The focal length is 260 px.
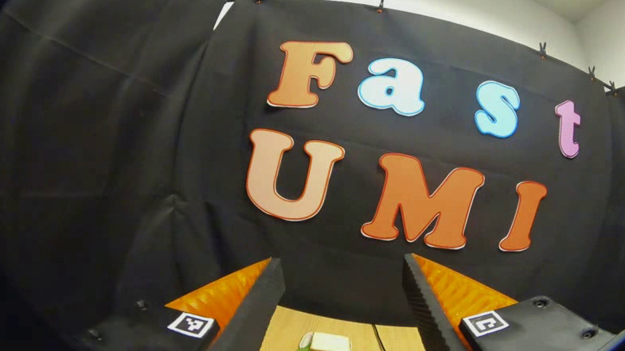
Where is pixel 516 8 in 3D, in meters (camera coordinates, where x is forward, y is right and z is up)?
(1.465, 2.175, 1.971)

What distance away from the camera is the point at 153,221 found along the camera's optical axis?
0.725 meters

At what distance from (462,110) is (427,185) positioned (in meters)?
0.340

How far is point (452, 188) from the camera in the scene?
0.730 metres

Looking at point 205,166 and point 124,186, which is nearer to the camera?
point 124,186

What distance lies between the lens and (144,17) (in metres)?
0.508

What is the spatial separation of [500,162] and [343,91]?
636 millimetres

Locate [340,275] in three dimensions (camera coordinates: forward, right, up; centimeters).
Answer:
(79.5, 8.5, -38.6)

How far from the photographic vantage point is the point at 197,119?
0.892 m

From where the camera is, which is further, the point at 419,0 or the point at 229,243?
the point at 419,0

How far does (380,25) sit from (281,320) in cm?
132.4

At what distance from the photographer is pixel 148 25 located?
0.543 meters

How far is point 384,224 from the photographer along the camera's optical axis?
765 mm

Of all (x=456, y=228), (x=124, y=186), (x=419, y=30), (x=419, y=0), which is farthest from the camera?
(x=419, y=0)

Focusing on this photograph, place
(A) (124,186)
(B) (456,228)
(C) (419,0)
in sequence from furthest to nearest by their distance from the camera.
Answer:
(C) (419,0) → (B) (456,228) → (A) (124,186)

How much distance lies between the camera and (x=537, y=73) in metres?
0.709

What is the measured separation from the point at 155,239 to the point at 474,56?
1.429m

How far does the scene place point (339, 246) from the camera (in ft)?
2.617

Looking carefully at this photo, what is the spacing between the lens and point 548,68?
2.283 ft

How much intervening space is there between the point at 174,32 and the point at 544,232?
5.370ft

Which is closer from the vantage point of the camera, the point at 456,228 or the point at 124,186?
the point at 124,186

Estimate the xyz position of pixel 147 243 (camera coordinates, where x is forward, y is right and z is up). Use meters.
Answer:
(0.683, -0.541, -0.268)

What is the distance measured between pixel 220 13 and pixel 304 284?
4.600ft
